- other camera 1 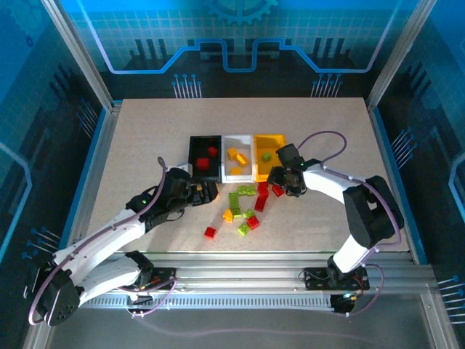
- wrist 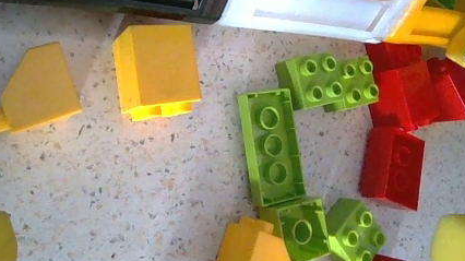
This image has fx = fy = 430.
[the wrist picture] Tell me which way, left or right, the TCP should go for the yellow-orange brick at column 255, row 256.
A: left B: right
B
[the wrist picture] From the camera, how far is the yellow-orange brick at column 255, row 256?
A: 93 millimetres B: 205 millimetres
B
